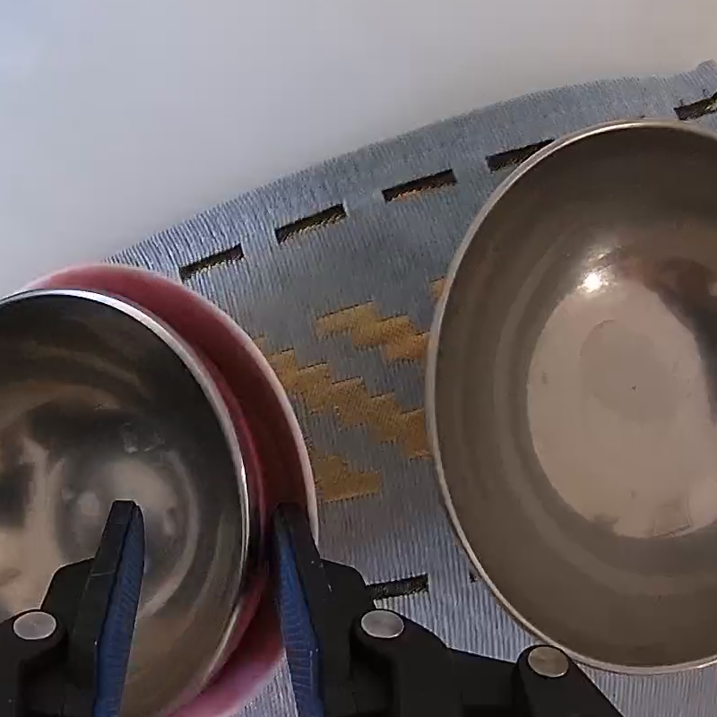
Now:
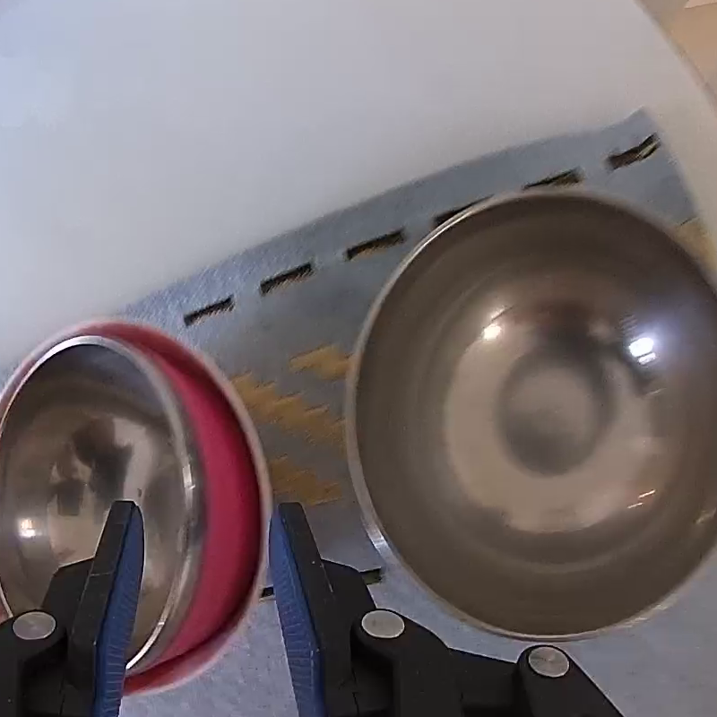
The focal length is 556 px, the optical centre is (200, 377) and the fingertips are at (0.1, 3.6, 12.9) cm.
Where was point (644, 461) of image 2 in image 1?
out of view
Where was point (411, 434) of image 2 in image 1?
[495, 413]
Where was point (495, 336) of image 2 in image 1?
[586, 296]
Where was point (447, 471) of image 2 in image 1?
[533, 460]
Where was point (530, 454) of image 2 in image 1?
[624, 439]
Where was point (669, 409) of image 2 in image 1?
out of view
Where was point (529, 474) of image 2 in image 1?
[619, 462]
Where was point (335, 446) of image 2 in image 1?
[372, 427]
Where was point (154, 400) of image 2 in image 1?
[154, 365]
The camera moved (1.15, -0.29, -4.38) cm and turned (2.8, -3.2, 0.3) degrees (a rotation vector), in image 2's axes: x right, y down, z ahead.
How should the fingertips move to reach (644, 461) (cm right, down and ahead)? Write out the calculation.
Match in image 1: out of view, so can't triangulate
Depth by eye ~ 12.2 cm
Right of the camera ~ 13.0 cm
Down from the camera ~ 2.4 cm
From the fingertips = (right, down, depth) - fingertips = (13.0, 2.4, 12.2) - (0.1, 3.6, 12.9) = (12.9, -1.2, -0.7) cm
Between the fingers? no
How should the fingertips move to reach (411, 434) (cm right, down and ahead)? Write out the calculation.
Match in image 1: (495, 413)
Lens distortion: too large to triangulate
Depth by eye ~ 15.3 cm
Right of the camera ~ 6.2 cm
Down from the camera ~ 1.6 cm
From the fingertips = (right, down, depth) - fingertips = (6.2, 1.6, 15.3) - (0.1, 3.6, 12.9) = (6.1, -2.0, 2.4) cm
Between the fingers? no
